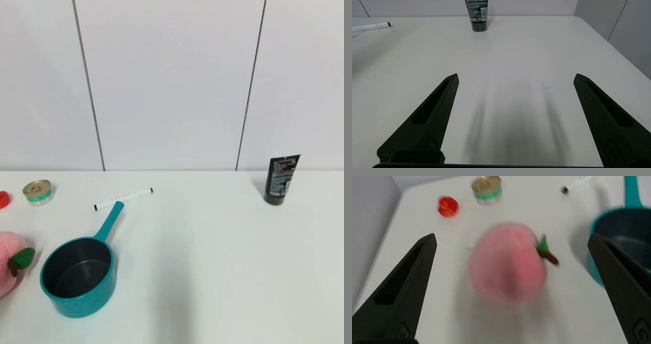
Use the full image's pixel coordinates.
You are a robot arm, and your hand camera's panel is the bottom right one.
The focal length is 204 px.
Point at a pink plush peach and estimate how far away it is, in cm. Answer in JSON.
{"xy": [507, 260], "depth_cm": 23.2}
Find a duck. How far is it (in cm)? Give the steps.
Position in the image: (448, 206)
Edge pixels: (447, 217), (449, 196)
Apparent size = √((449 - 447)² + (217 - 196)²) = 21 px
Actual size ≈ 4.5 cm
Distance from the camera = focal length · actual size / apparent size = 204 · 4.5 / 21 = 43.7 cm
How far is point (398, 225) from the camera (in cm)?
45.6
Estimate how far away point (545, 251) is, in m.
0.27
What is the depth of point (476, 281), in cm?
25.5
